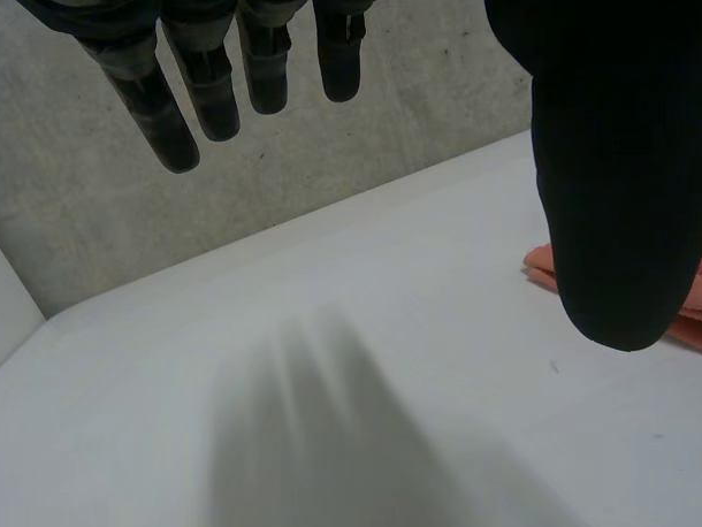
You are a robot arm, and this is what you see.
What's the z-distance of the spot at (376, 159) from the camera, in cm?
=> 68.6 centimeters.
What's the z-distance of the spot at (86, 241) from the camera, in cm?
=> 61.4 centimeters.
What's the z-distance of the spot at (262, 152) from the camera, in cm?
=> 64.2 centimeters.
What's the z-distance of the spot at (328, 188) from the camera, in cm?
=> 67.8 centimeters.
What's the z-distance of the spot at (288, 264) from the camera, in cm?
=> 48.0 centimeters.
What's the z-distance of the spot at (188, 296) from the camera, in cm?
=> 48.9 centimeters.
